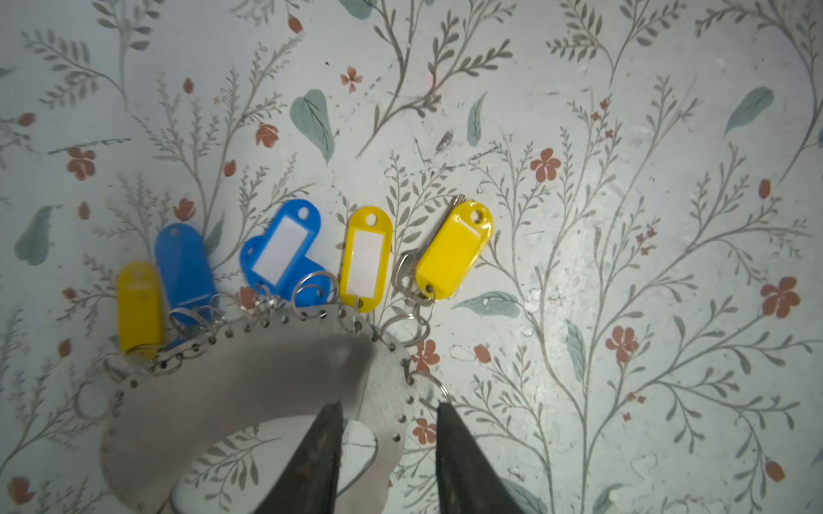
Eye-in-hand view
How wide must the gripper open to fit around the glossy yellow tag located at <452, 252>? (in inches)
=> 0.9 inches.
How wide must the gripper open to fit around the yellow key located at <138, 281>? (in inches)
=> 0.9 inches.
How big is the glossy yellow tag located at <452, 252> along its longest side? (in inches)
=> 1.9 inches.
